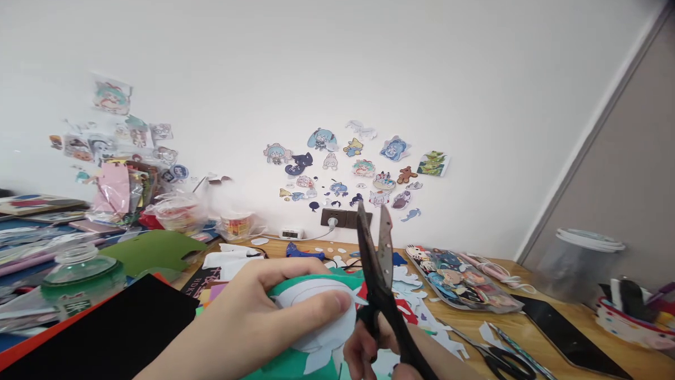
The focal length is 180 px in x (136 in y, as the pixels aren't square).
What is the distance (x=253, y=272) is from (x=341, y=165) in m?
0.487

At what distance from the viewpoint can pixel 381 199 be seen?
23.18 inches

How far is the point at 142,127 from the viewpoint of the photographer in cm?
54.9

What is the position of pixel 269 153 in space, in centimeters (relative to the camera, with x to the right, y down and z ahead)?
(-21.4, -15.3, 55.9)

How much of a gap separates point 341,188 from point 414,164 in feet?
0.811

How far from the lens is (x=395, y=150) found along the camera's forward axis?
1.766 feet

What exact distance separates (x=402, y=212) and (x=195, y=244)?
0.626m

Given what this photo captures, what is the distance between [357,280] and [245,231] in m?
0.556

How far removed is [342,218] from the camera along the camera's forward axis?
2.029 ft

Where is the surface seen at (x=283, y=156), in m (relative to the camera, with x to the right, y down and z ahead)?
(-0.172, -0.143, 0.563)

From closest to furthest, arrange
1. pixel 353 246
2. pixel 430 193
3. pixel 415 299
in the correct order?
pixel 415 299
pixel 430 193
pixel 353 246

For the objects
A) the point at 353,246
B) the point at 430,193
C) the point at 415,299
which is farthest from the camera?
the point at 353,246

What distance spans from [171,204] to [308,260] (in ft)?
1.825

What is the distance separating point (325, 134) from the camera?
53.3 centimetres

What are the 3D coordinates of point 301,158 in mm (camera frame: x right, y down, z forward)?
(-113, -134, 560)

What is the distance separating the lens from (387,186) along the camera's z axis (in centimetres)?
57.2

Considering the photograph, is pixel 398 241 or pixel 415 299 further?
pixel 398 241

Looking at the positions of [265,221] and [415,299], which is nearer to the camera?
[415,299]

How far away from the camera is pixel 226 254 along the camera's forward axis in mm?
470

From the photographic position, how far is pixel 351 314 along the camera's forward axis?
0.367 ft

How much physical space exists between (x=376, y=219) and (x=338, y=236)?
0.543 ft

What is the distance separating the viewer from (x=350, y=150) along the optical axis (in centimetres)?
54.2
